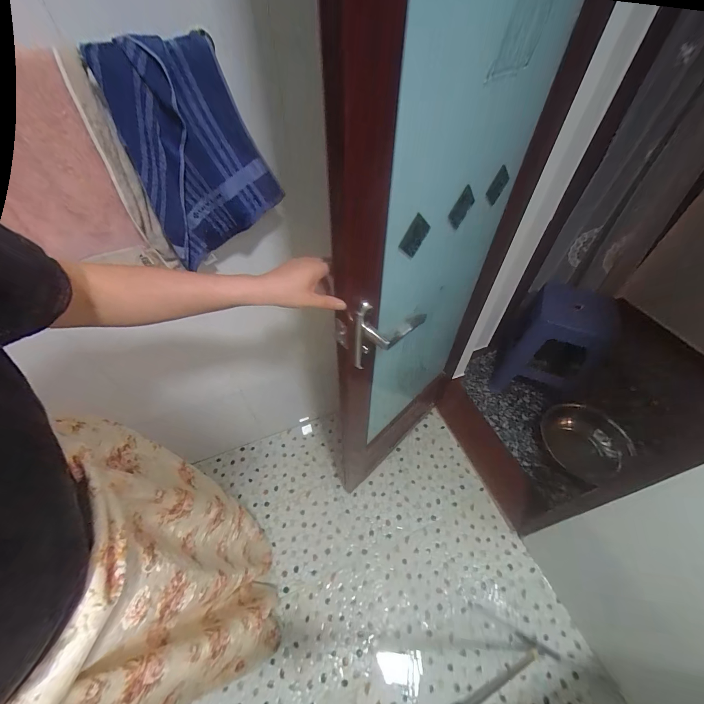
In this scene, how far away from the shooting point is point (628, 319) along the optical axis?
1598 mm

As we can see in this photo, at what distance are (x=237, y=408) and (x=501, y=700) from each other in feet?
4.243

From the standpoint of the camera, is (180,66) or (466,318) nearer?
(180,66)

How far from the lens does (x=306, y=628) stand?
1038 mm

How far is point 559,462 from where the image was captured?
1.379 m

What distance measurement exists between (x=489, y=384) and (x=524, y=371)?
7.02 inches

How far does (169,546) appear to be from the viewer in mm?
559

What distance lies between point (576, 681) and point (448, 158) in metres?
1.473

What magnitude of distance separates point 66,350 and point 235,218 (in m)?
0.551

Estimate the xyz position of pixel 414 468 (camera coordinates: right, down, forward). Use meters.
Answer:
(0.271, 0.503, 1.354)

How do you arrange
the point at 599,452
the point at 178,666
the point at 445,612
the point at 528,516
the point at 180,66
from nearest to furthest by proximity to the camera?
the point at 180,66 < the point at 178,666 < the point at 445,612 < the point at 528,516 < the point at 599,452

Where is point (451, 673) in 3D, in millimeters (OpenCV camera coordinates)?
(307, 987, 964)

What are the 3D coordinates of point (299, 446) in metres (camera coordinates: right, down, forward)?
(-0.235, 0.424, 1.411)

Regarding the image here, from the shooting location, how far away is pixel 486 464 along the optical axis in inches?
54.44

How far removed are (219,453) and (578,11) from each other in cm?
171.8

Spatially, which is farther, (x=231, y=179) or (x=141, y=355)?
(x=141, y=355)

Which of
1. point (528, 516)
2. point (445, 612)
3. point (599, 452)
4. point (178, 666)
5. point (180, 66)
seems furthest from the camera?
point (599, 452)

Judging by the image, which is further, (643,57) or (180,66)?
(643,57)

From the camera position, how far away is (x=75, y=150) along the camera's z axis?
460mm

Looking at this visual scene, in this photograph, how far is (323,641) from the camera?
1018 mm

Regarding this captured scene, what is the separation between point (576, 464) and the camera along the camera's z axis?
135.2 centimetres

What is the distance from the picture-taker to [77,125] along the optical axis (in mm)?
443

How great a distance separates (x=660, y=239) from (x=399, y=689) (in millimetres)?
2367
